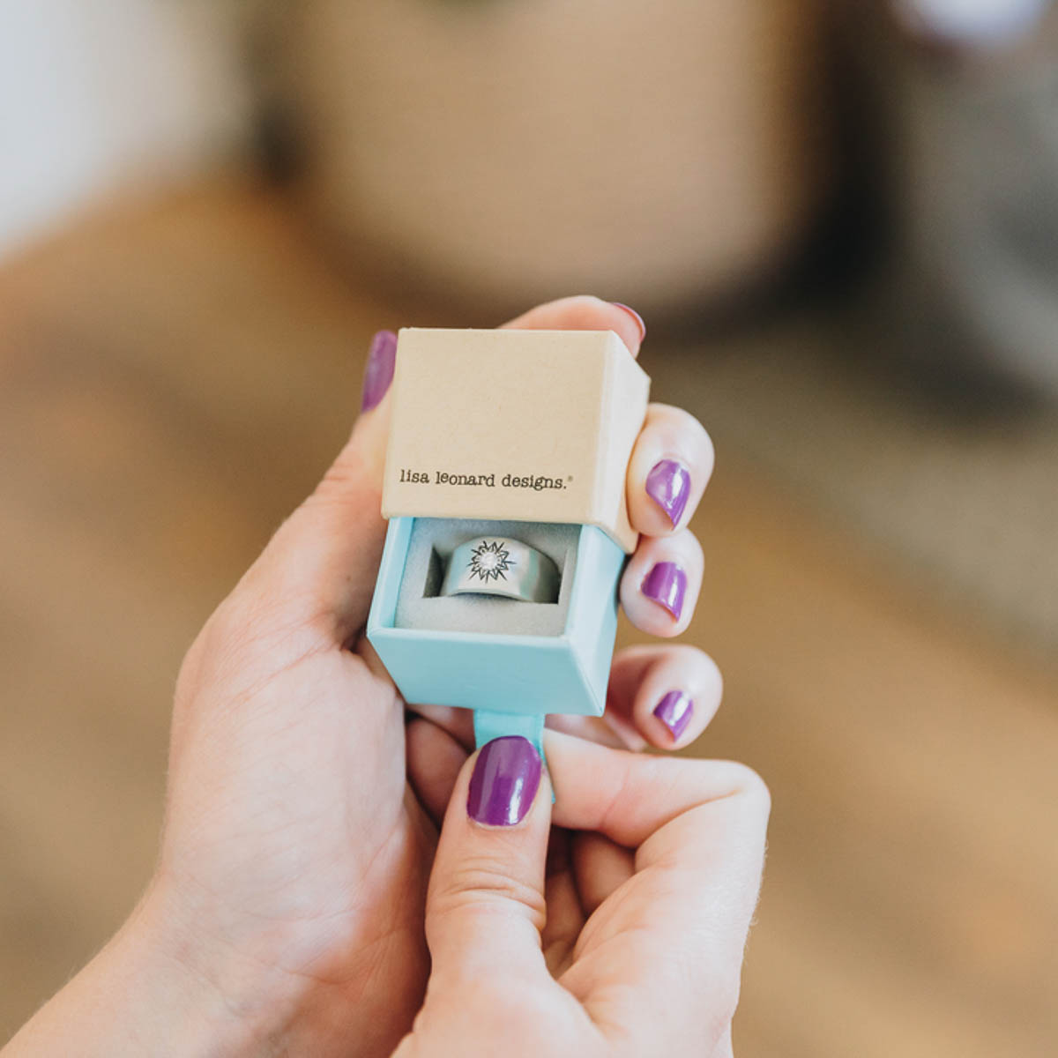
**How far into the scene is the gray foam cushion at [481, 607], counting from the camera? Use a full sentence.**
The gray foam cushion at [481, 607] has a depth from the camera of 28.0 cm.

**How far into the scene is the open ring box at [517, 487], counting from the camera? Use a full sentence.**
The open ring box at [517, 487] has a depth from the camera of 28.0 cm.

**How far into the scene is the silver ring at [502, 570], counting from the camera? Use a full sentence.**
The silver ring at [502, 570] has a depth from the camera of 27.7 cm.

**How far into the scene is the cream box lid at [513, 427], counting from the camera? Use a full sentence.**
The cream box lid at [513, 427] has a depth from the camera of 28.3 cm.

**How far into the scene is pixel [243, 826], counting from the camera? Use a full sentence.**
Pixel [243, 826] has a depth from the camera of 29.5 cm.

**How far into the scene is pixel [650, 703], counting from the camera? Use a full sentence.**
Pixel [650, 703] has a depth from the camera of 33.1 cm.

